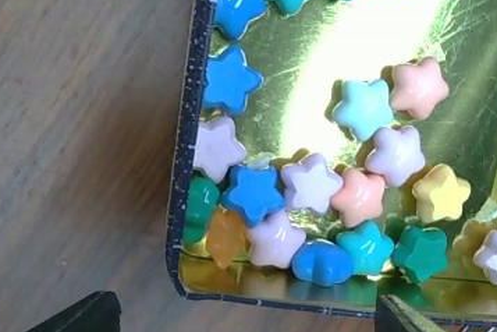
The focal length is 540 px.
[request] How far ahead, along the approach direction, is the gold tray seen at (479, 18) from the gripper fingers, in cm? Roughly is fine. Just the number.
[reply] 12
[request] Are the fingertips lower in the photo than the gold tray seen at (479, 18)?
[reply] yes
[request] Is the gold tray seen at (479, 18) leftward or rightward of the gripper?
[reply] right
